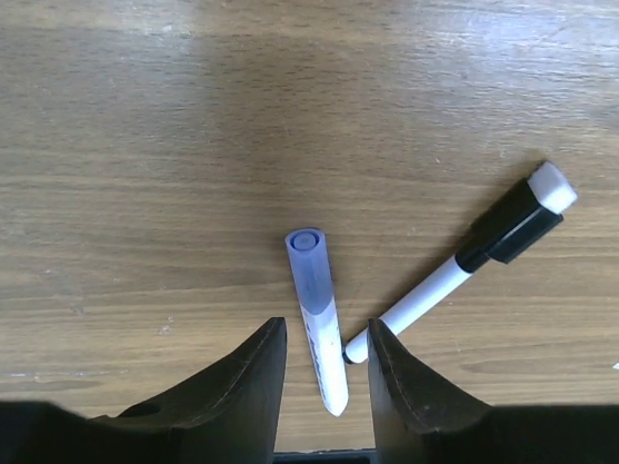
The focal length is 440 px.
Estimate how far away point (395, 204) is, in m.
0.134
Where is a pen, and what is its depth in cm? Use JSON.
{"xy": [305, 244], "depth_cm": 13.4}
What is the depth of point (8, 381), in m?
0.193
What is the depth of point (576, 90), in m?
0.110
